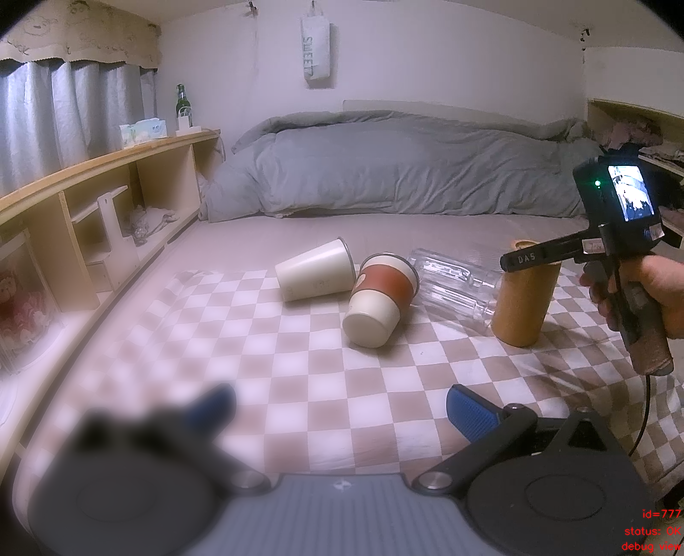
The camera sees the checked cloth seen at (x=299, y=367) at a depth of 0.36 meters.
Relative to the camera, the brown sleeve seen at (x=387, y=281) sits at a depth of 0.38 meters.
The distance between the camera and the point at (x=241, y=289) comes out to 0.50 meters.
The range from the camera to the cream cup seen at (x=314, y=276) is 0.44 meters.
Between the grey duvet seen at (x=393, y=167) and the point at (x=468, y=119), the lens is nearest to the grey duvet seen at (x=393, y=167).
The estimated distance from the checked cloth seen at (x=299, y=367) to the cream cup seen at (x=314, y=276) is 0.14 meters.
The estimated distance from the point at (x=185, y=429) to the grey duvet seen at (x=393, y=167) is 1.11 meters.
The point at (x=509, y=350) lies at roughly 0.36 meters from the camera.
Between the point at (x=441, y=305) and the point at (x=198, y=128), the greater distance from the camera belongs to the point at (x=198, y=128).
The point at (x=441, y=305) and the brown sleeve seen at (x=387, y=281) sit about 0.10 meters from each other.
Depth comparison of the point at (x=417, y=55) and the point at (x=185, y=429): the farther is the point at (x=417, y=55).
